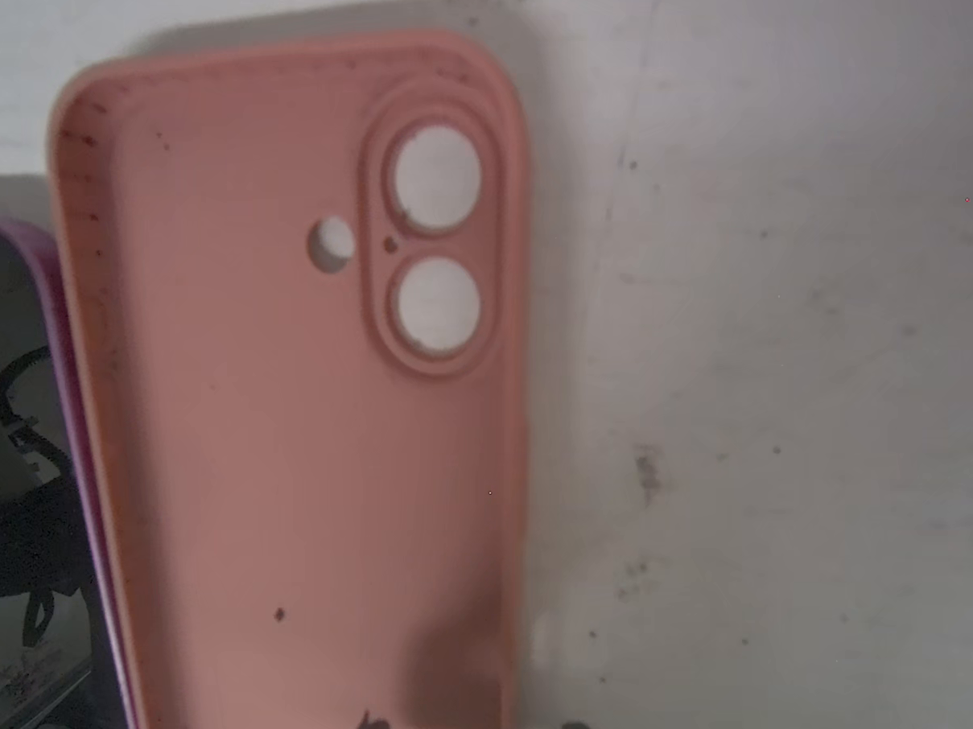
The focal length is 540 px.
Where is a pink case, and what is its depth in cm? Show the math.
Position in the image: (311, 464)
Opposite edges: (97, 487), (524, 479)
Span in pixels = sqrt((524 - 97)**2 + (487 - 479)**2) = 427 px
Real span ~ 7.8 cm
Depth = focal length * real span / span in pixels = 540 * 7.8 / 427 = 9.9 cm
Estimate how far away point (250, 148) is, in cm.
8.6
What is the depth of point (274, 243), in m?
0.089
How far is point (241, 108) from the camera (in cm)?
8.5
